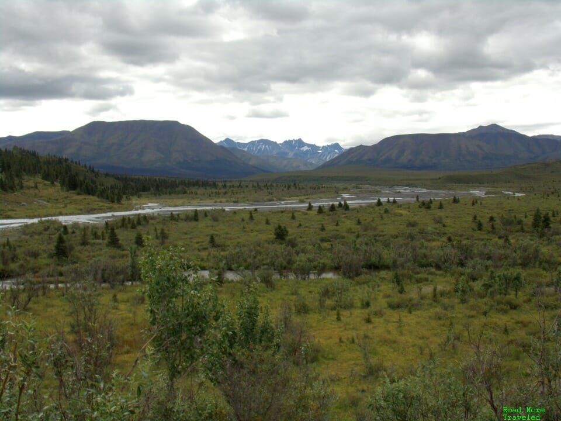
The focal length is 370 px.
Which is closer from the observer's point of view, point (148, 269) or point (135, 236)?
point (148, 269)

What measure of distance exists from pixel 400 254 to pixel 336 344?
18328 millimetres

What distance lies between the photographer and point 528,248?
2869 cm

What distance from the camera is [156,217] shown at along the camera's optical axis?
6288 cm

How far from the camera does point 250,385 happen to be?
7871 millimetres

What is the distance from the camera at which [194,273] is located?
968 cm

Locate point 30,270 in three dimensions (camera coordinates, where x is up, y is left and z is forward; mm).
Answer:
(-4932, 20616, 30375)

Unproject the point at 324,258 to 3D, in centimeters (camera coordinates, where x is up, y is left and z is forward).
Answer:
(-423, -392, 3275)

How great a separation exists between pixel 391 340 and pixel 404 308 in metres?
4.77

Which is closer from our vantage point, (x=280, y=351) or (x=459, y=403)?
(x=459, y=403)

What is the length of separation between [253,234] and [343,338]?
98.9 ft

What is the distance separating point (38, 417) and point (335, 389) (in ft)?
28.6

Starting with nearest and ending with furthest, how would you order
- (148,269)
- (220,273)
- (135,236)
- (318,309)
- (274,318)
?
(148,269)
(274,318)
(318,309)
(220,273)
(135,236)

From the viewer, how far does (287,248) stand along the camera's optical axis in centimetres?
3544

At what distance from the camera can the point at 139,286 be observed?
26.4 m

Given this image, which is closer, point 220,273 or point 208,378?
point 208,378

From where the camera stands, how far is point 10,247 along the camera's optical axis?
35.2m

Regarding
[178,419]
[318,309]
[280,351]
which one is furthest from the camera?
[318,309]

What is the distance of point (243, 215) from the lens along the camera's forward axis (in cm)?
6334

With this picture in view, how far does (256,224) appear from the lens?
173 ft

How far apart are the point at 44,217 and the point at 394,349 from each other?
2992 inches

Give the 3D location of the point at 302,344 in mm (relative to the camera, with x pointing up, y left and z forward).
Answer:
(-4973, -813, 13680)

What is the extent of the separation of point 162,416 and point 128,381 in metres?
2.11
